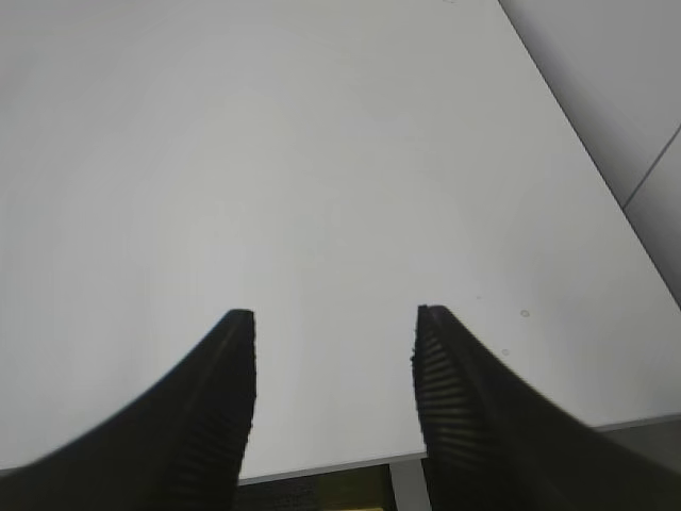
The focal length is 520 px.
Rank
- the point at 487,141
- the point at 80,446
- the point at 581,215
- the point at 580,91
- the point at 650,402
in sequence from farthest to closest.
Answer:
the point at 580,91 > the point at 487,141 > the point at 581,215 > the point at 650,402 > the point at 80,446

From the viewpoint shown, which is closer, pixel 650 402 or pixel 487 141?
pixel 650 402

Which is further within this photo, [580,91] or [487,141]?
[580,91]

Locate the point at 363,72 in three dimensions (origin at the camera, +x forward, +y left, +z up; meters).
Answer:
(0.540, -0.020, 0.169)

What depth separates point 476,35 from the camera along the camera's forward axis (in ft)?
1.905

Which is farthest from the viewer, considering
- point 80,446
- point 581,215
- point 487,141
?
point 487,141

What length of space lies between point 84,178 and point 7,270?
9.8 cm

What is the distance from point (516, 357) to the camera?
0.363 m

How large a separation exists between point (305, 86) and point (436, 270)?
24.3 centimetres

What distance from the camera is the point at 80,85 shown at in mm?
516

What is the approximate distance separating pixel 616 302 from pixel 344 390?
0.212 m

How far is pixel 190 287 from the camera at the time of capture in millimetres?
389

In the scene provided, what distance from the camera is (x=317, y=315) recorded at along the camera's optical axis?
37.8 centimetres

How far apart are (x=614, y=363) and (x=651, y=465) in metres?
0.338

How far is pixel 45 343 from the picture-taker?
36.0 centimetres

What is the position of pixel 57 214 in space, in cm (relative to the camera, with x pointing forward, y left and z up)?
(42.4, 23.0, 1.8)

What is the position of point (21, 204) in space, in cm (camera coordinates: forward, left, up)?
(42.8, 26.2, 2.5)

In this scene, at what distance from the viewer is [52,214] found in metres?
0.424

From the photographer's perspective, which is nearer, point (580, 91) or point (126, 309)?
point (126, 309)

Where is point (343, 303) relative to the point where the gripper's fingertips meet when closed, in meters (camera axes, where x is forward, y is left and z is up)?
(0.263, -0.001, -0.024)

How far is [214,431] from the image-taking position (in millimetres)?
85

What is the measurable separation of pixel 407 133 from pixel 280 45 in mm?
184

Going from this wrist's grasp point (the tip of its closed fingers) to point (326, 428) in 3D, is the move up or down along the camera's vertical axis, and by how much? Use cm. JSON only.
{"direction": "down", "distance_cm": 9.7}

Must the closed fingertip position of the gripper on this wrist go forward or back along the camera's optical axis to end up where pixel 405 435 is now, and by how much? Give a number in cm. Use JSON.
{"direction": "forward", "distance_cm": 21.1}

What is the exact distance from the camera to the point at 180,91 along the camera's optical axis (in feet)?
1.696

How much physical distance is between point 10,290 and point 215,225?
0.152 meters

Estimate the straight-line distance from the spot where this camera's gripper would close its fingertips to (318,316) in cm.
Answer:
25.9
